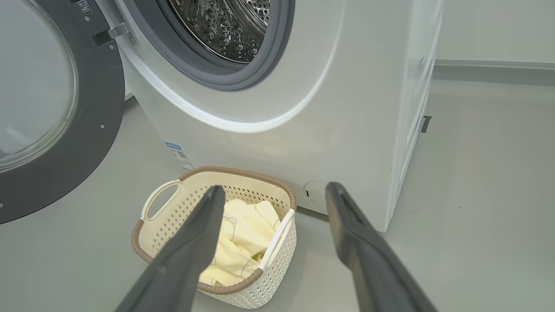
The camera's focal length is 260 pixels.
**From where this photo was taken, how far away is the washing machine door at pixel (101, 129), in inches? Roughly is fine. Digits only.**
19

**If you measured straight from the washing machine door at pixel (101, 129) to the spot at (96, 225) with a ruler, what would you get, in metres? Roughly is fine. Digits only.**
0.37

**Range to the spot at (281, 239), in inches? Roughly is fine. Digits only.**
15

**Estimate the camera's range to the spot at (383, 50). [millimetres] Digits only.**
264

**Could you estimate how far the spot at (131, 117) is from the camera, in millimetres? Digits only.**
1204

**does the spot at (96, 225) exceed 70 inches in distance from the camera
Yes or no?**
no

